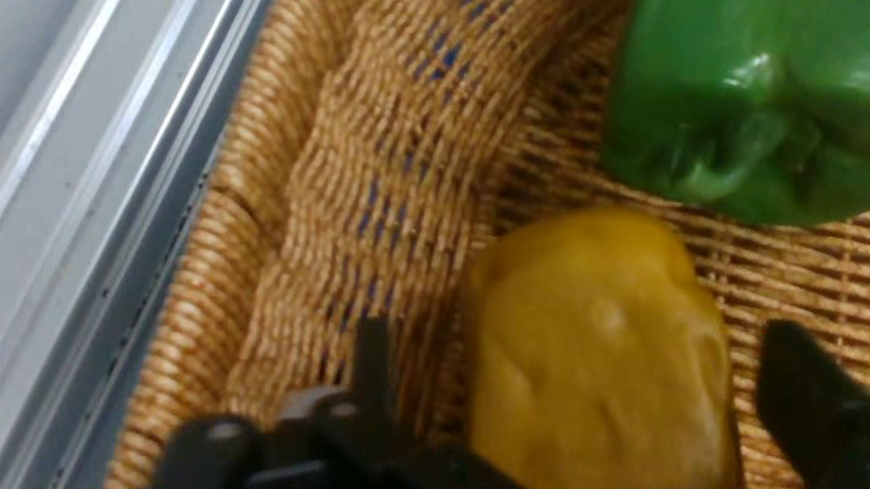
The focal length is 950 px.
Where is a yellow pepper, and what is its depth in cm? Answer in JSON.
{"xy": [596, 350], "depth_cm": 18.3}
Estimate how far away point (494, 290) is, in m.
0.20
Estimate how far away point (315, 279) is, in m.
0.21
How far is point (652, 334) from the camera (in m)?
0.18
